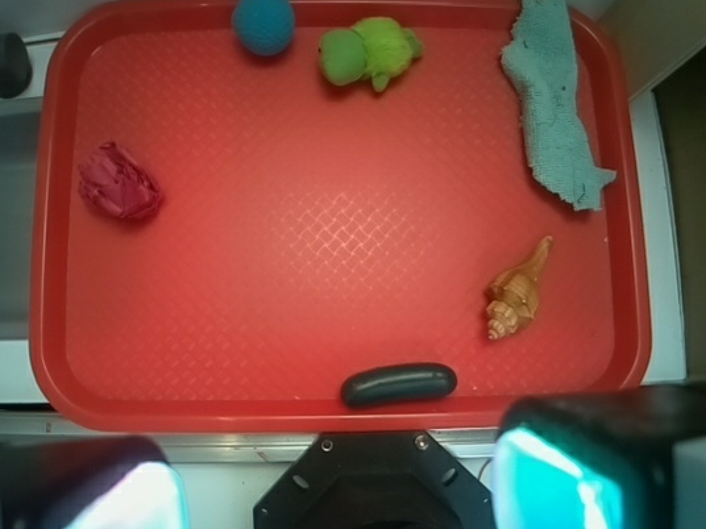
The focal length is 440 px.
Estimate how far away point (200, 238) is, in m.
0.29
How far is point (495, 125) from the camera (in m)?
0.29
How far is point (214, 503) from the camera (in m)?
0.28
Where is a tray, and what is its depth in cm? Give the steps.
Pixel: (403, 278)
Opposite edges: (36, 211), (639, 211)
Span in pixels = 639 − 36 = 603 px
Physical span ≈ 39.9 cm
Depth = focal length × physical span ÷ span in pixels = 440 × 39.9 ÷ 603 = 29.1 cm
